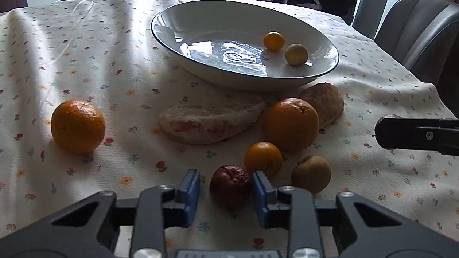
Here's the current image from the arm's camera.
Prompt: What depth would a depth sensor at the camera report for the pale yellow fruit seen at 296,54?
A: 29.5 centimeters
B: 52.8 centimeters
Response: A

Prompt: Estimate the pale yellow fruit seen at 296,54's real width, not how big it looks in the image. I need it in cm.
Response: 2.8 centimeters.

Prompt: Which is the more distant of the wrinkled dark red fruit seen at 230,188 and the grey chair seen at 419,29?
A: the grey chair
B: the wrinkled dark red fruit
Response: A

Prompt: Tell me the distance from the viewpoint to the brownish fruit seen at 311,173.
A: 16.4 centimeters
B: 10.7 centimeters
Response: A

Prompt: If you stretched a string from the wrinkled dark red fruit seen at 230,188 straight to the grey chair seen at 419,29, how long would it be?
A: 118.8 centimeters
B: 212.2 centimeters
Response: A

